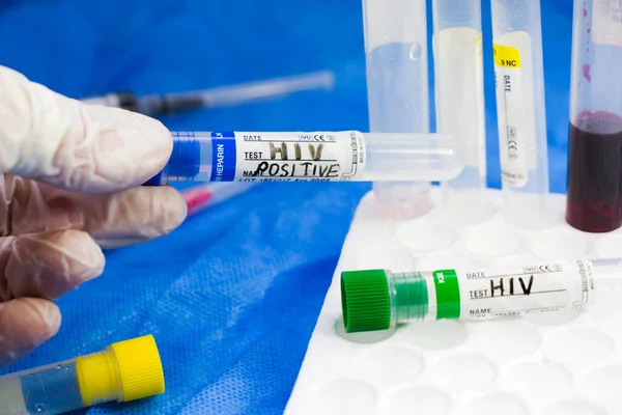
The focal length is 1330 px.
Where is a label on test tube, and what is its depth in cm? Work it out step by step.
Position in the image: (510, 289)
Edges: (431, 298), (593, 283)
Apparent size = sqrt((593 - 431)^2 + (298 - 283)^2) = 163 px
Real size ≈ 4.1 cm
Depth = focal length * real size / apparent size = 1330 * 4.1 / 163 = 33.5 cm
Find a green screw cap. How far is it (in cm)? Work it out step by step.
Position in the image: (365, 301)
Edges: (362, 271), (368, 330)
Apparent size = sqrt((368 - 362)^2 + (330 - 271)^2) = 59 px
Real size ≈ 1.5 cm
Depth = focal length * real size / apparent size = 1330 * 1.5 / 59 = 33.8 cm
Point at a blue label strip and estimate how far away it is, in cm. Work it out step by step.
Position in the image: (223, 156)
Edges: (223, 132), (223, 181)
Apparent size = 181 - 132 = 49 px
Real size ≈ 1.2 cm
Depth = focal length * real size / apparent size = 1330 * 1.2 / 49 = 32.6 cm
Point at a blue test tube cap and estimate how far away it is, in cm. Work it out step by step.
Position in the image: (180, 163)
Edges: (143, 185), (200, 145)
Apparent size = sqrt((200 - 143)^2 + (185 - 145)^2) = 70 px
Real size ≈ 1.8 cm
Depth = focal length * real size / apparent size = 1330 * 1.8 / 70 = 34.2 cm
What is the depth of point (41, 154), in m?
0.31
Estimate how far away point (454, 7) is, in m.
0.38
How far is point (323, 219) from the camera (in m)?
0.44
